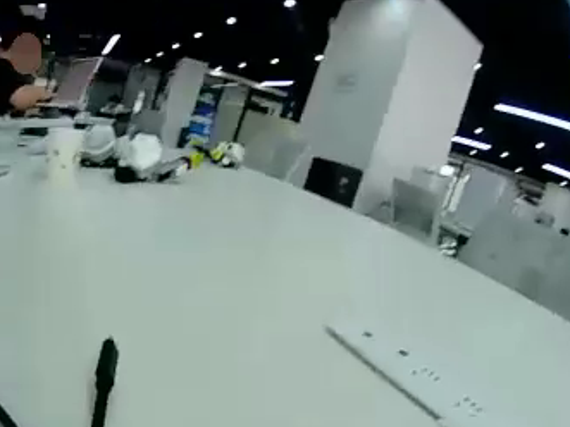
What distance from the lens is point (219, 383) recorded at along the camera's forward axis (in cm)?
18.4

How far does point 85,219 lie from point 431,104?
123.42 inches

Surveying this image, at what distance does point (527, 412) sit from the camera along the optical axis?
0.693ft

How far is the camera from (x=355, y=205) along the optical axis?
2871 mm

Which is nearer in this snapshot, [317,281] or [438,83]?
[317,281]

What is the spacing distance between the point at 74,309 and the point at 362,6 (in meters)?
3.591

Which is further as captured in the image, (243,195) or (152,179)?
(243,195)

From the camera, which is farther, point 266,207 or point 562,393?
point 266,207

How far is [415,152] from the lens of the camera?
3.041 m

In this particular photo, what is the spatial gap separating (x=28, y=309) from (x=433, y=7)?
3.290 m

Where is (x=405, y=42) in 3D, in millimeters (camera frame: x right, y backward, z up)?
(915, -2613, 1432)

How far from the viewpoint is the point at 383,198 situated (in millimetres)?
3015

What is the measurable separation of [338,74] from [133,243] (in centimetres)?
318.7

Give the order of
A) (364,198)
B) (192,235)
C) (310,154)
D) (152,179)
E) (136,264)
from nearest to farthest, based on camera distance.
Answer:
(136,264), (192,235), (152,179), (364,198), (310,154)

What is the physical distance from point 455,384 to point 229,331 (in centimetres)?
17.8

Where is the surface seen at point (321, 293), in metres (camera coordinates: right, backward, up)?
(0.036, -0.362, -0.081)

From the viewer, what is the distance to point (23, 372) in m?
0.137

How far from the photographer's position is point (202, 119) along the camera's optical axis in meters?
8.874

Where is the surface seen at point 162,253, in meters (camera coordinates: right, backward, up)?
(-0.124, -0.352, -0.037)

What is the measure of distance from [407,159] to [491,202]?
1.073 meters

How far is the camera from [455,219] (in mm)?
2265

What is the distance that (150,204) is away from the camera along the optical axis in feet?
1.763

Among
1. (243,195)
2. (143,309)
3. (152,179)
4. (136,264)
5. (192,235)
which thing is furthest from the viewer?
(243,195)
